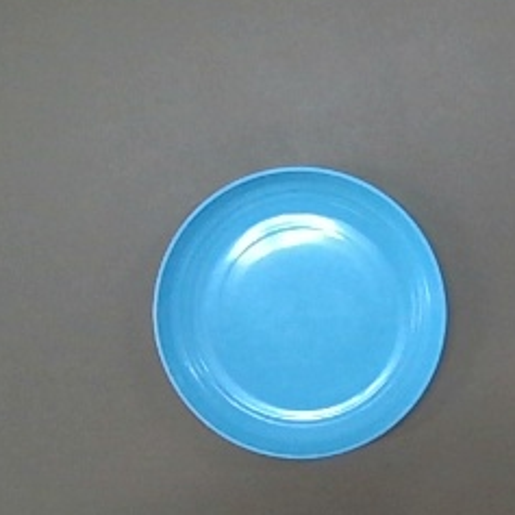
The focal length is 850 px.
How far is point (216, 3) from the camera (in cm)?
58.2
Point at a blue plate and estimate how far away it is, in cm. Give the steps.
Pixel: (298, 311)
Opposite edges: (155, 312), (446, 312)
Span in the image = 446 - 155 = 291 px
Actual span: about 19.7 cm
Depth = focal length * actual span / span in the image = 850 * 19.7 / 291 = 57.5 cm
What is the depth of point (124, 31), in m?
0.584
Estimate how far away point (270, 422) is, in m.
0.583
